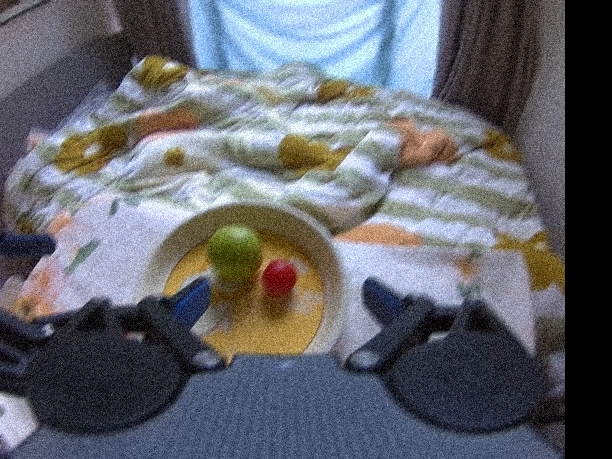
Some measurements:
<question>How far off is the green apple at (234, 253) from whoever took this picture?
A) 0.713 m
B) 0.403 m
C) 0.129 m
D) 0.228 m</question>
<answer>D</answer>
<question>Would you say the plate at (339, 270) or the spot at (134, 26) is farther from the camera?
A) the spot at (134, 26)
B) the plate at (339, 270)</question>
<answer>A</answer>
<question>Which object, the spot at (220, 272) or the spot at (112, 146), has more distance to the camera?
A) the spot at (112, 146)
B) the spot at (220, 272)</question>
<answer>A</answer>
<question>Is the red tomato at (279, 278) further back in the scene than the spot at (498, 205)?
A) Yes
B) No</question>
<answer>B</answer>
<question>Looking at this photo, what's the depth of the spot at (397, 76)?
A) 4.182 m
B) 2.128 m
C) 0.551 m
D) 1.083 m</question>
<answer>D</answer>
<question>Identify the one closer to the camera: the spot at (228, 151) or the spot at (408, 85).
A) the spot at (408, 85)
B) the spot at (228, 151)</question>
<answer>B</answer>
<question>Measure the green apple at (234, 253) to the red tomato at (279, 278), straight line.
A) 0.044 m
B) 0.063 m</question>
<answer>A</answer>
